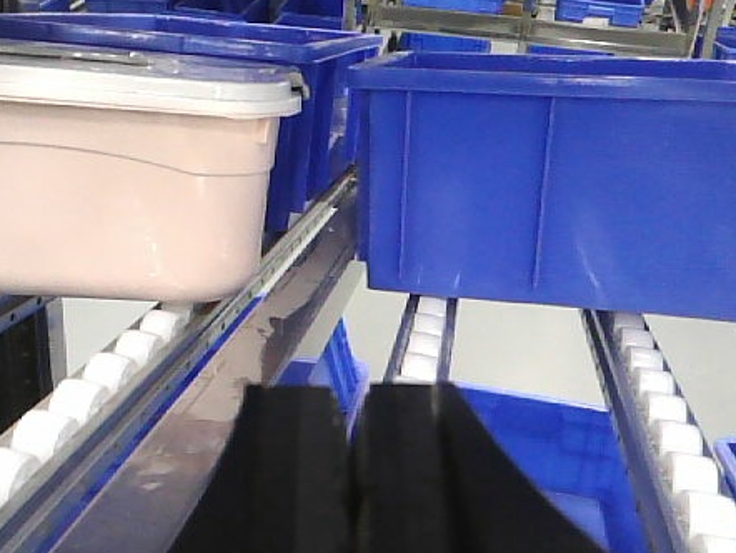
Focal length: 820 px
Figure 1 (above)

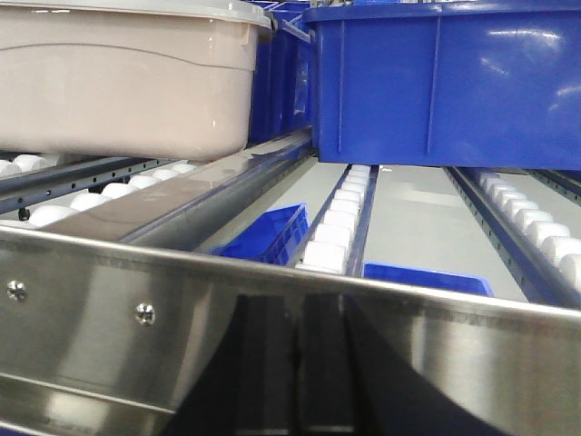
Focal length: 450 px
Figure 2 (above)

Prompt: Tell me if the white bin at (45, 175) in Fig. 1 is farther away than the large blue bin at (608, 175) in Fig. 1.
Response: no

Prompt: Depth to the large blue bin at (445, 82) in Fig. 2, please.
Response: 48 cm

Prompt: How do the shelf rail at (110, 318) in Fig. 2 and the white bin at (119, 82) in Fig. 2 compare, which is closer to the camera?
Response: the shelf rail

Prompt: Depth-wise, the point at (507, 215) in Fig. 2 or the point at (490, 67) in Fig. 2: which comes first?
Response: the point at (507, 215) in Fig. 2

